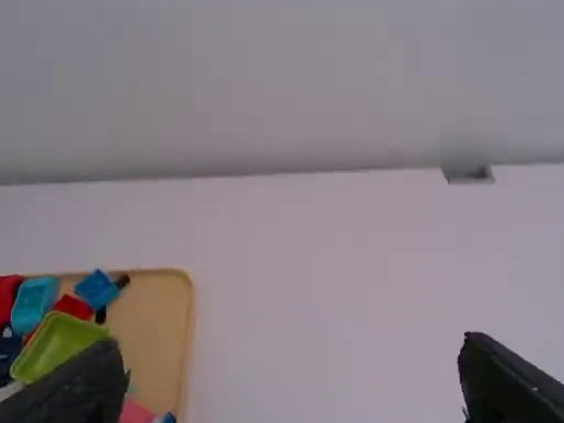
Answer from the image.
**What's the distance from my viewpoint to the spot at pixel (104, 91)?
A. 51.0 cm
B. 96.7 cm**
A

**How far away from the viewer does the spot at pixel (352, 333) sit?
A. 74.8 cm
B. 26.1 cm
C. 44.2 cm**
C

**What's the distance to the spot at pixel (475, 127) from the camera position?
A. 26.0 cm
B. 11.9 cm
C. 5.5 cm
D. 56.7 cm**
D

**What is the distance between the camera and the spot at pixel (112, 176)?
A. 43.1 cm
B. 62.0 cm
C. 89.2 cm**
B

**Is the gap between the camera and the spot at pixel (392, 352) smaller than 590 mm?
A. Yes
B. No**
A

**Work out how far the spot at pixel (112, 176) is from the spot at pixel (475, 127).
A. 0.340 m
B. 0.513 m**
B

